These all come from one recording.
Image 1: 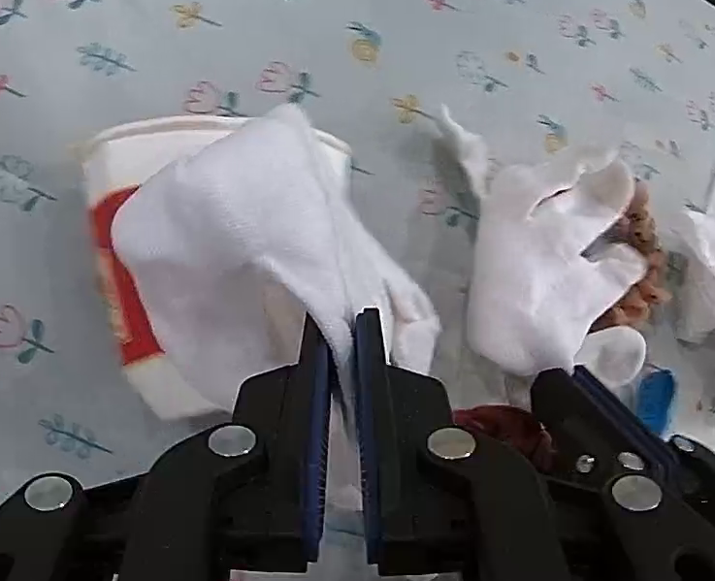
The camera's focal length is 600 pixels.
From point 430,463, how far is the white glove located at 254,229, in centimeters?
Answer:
7.4 centimetres
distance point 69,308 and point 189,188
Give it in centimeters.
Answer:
7.9 centimetres
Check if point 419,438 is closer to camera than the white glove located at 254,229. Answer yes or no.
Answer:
yes
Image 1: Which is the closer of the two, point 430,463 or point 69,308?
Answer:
point 430,463
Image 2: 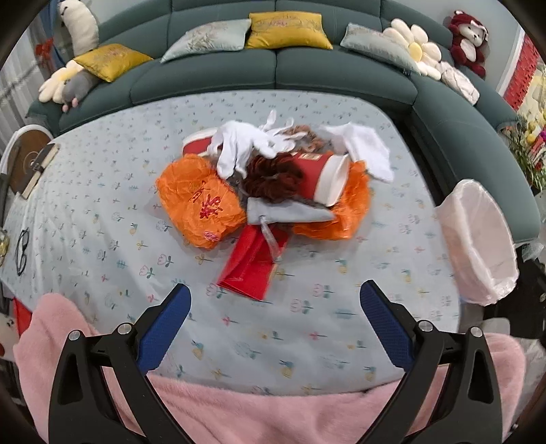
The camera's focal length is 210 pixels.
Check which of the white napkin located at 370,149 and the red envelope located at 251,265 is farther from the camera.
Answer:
the white napkin
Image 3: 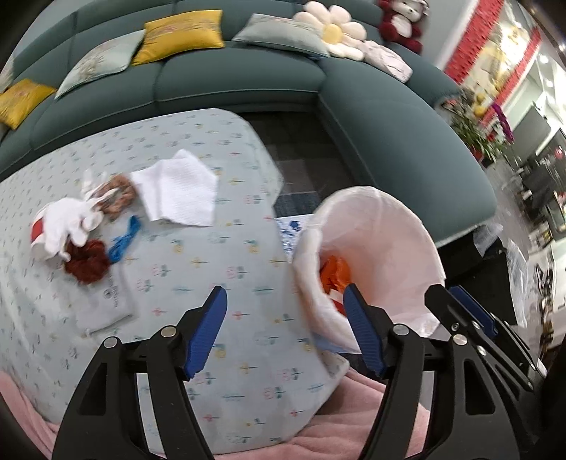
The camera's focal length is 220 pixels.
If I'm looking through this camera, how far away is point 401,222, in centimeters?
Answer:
35.5 centimetres
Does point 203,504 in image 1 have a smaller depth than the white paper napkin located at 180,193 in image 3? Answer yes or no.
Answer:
yes
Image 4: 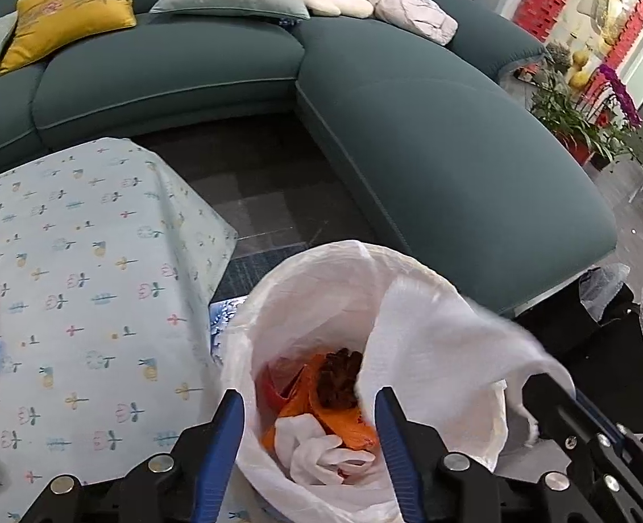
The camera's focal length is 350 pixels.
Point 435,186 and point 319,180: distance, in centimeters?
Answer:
57.4 centimetres
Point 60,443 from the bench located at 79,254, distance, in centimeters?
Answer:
18.2 centimetres
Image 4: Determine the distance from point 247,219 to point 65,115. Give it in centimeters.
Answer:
56.3 centimetres
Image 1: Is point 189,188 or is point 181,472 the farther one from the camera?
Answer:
point 189,188
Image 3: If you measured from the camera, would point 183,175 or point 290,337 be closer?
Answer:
point 290,337
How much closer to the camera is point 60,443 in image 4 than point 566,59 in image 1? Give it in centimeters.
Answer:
8.7 centimetres
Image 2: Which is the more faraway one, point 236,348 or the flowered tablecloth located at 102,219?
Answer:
the flowered tablecloth located at 102,219
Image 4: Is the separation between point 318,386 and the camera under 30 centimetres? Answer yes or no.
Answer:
no
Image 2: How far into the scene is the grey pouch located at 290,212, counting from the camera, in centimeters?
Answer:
23.9 centimetres
